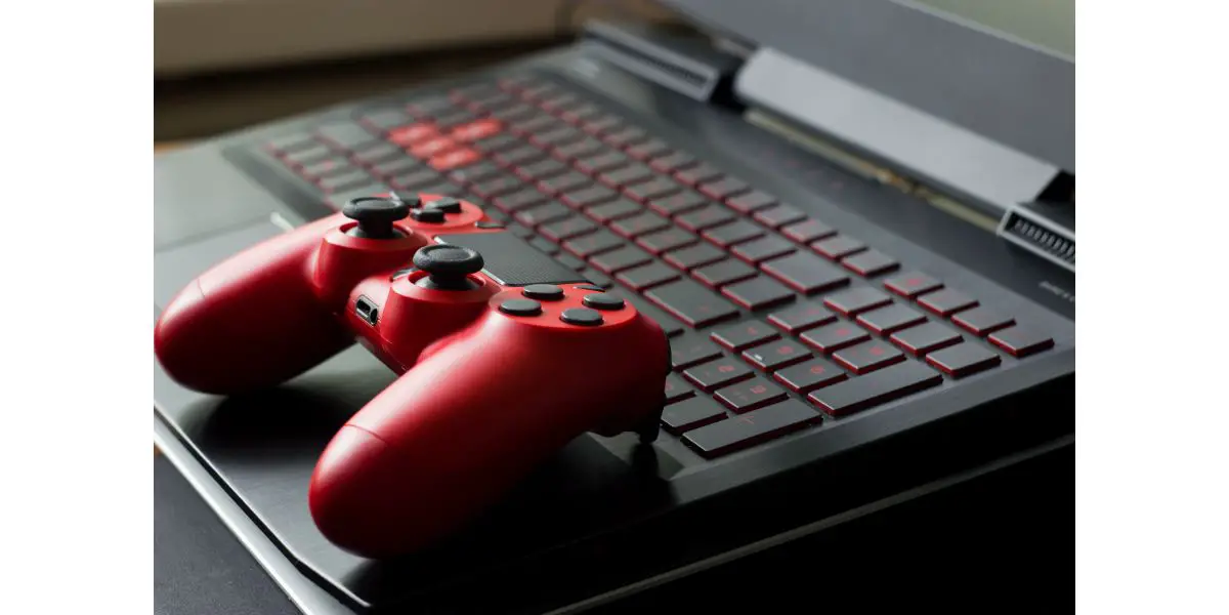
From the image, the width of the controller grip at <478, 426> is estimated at 1.5 inches.
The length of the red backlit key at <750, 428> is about 1.4 inches.
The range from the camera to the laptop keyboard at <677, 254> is 26.4 inches.
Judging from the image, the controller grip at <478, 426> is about 3.6 inches long.
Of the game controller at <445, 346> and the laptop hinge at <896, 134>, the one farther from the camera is the laptop hinge.
